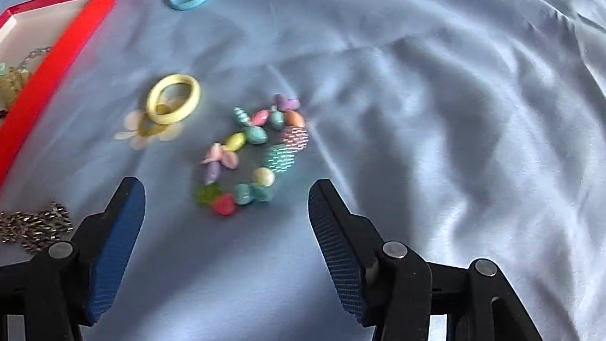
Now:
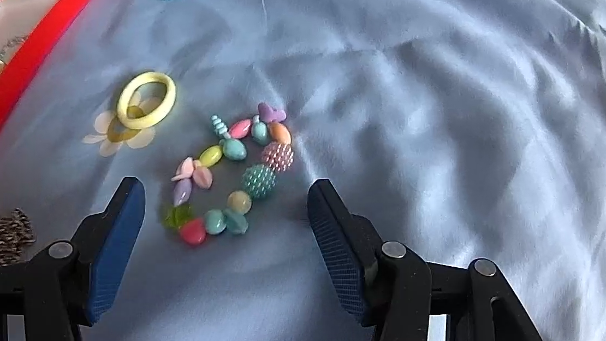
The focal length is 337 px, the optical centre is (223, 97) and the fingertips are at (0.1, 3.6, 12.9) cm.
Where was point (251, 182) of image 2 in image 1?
[272, 159]
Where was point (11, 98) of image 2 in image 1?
[40, 104]
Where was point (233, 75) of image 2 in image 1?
[250, 74]
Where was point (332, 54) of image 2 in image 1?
[336, 52]
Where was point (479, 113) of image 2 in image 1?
[465, 95]
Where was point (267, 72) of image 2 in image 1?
[280, 70]
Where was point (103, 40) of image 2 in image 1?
[126, 48]
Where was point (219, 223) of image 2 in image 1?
[247, 195]
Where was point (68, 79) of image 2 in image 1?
[95, 84]
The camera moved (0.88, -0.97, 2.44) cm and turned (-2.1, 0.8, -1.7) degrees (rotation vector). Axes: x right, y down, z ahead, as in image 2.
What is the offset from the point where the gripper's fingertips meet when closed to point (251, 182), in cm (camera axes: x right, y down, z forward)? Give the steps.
Match in image 1: (272, 159)
Lens distortion: small
Corrected for the turn = (272, 159) rotated by (2.1, -0.8, 1.7) degrees = (265, 148)
Shift in y = 148 - 182 = -34 px
Pixels from centre = 148 - 97 = 51 px
Depth = (focal length · move down - pixels from centre · move ahead) / shift = (337 · (-0.97) - 51 · 2.44) / (-34) = (-326.89 - 124.44) / (-34) = -451.33 / (-34) = 13.3 cm
Right of the camera = (x - centre x) · depth / focal length = (251 - 223) · 13.3 / 337 = 1.1 cm
Down from the camera = (y - centre y) · depth / focal length = (182 - 97) · 13.3 / 337 = 3.4 cm
Offset = (right, down, depth) - fingertips = (1.1, 3.4, 13.3) - (0.1, 3.6, 12.9) = (1.0, -0.2, 0.4) cm
Between the fingers? yes
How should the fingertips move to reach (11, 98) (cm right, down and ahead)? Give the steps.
Match in image 1: (40, 104)
Lens distortion: too large to triangulate
Depth ≈ 23.3 cm
Right of the camera ≈ -17.1 cm
Down from the camera ≈ 0.1 cm
Offset = (right, down, depth) - fingertips = (-17.1, 0.1, 23.3) - (0.1, 3.6, 12.9) = (-17.2, -3.5, 10.4) cm
Between the fingers? no
